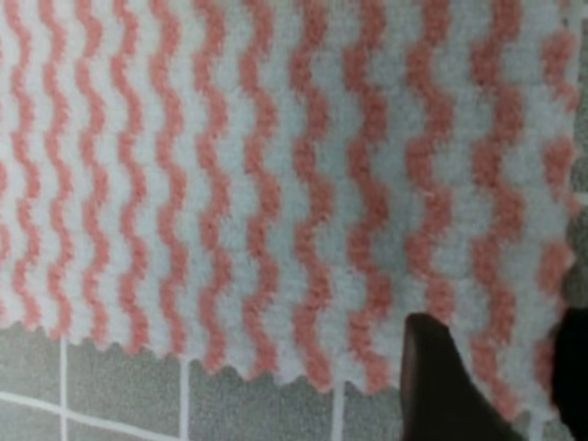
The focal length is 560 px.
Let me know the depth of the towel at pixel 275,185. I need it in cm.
Looks like 15.1 cm.
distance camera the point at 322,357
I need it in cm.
About 15.1 cm from the camera.
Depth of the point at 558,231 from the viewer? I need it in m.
I'd estimate 0.128 m.
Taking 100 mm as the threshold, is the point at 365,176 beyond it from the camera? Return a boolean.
True
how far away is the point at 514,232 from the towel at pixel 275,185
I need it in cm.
Close to 6.1 cm.
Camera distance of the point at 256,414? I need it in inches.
6.4 in or so.
